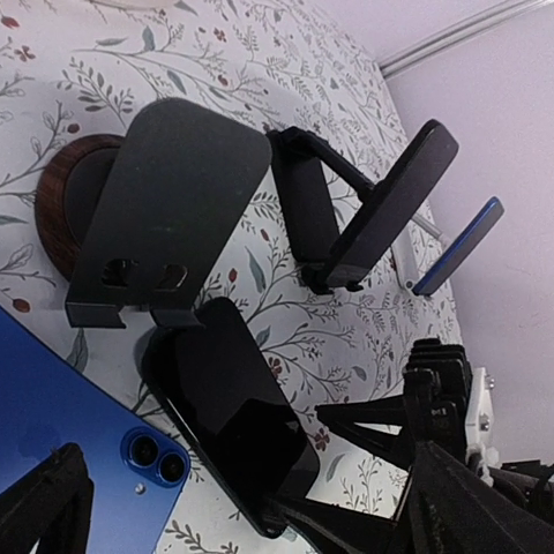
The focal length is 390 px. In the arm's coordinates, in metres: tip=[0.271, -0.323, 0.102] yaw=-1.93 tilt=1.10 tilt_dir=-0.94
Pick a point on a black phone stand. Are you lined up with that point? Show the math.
Black phone stand: at (336, 260)
Spot straight below the gripper: (100, 446)
Gap right in the image ≈ 0.145 m
Gap up in the image ≈ 0.124 m
Image right, in the arm's axes = (cos(yaw), sin(yaw)) = (cos(-1.93), sin(-1.93)) = (-0.352, -0.936)
Image up, in the arm's axes = (-sin(yaw), cos(yaw)) = (0.936, -0.352)
Move = gap right * image right + gap up * image up = 0.145 * (-0.352, -0.936) + 0.124 * (0.936, -0.352) = (0.065, -0.179) m
New position = tip + move = (0.271, -0.323) + (0.065, -0.179) = (0.336, -0.502) m
Distance to move = sqrt(0.065^2 + (-0.179)^2) = 0.190 m
Lined up (within 0.02 m)? 0.190 >= 0.02, so no
